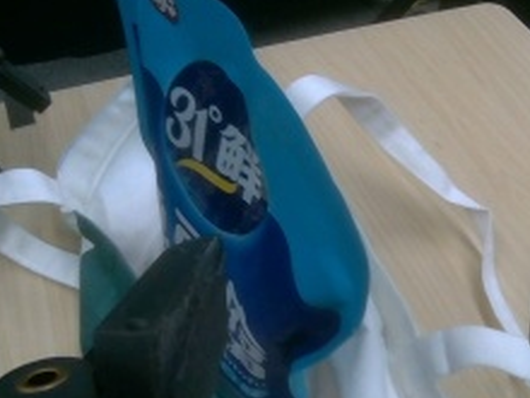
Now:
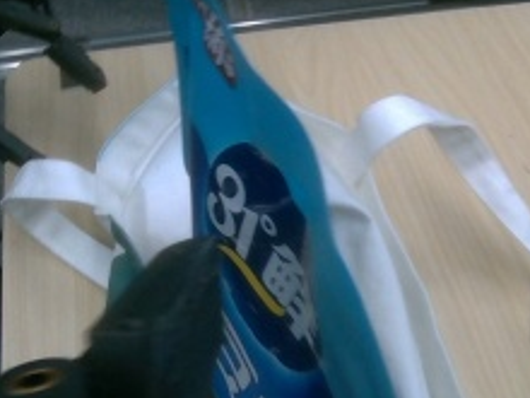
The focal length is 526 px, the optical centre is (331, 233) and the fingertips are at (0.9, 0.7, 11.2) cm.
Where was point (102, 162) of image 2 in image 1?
[62, 171]
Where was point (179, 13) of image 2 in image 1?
out of view
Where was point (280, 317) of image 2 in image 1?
[232, 193]
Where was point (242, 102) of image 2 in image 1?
[185, 30]
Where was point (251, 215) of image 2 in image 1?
[202, 114]
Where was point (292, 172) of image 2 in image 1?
[227, 65]
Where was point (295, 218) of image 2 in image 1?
[235, 94]
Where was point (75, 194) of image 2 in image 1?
[42, 195]
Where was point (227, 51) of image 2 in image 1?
out of view
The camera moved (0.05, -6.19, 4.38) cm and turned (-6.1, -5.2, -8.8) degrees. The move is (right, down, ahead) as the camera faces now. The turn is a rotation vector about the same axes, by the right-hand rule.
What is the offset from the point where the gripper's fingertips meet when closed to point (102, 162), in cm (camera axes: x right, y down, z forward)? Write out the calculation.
Same point in image 1: (62, 171)
Lens distortion: small
With the camera's turn undone = (62, 171) rotated by (6.1, 5.2, 8.8) degrees = (131, 81)
Parallax in y = 81 - 162 = -81 px
Pixels from centre = 81 - 233 = -152 px
Depth = (focal length * move down - pixels from centre * move ahead) / parallax = (526 * (-6.19) - (-152) * 4.38) / (-81) = (-3255.94 - (-665.76)) / (-81) = -2590.18 / (-81) = 32.0 cm
Right of the camera = (x - centre x) * depth / focal length = (102 - 331) * 32.0 / 526 = -13.9 cm
Down from the camera = (y - centre y) * depth / focal length = (162 - 233) * 32.0 / 526 = -4.3 cm
Offset = (right, down, depth) - fingertips = (-13.9, -4.3, 32.0) - (0.9, 0.7, 11.2) = (-14.8, -5.0, 20.8) cm
Between the fingers? no
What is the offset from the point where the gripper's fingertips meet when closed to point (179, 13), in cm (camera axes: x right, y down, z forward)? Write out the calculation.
Same point in image 1: out of view, so can't triangulate
Estimated depth: about 14.9 cm
Right of the camera = (x - centre x) * depth / focal length = (179 - 331) * 14.9 / 526 = -4.3 cm
Down from the camera = (y - centre y) * depth / focal length = (13 - 233) * 14.9 / 526 = -6.2 cm
Offset = (right, down, depth) - fingertips = (-4.3, -6.2, 14.9) - (0.9, 0.7, 11.2) = (-5.2, -6.9, 3.7) cm
Between the fingers? no
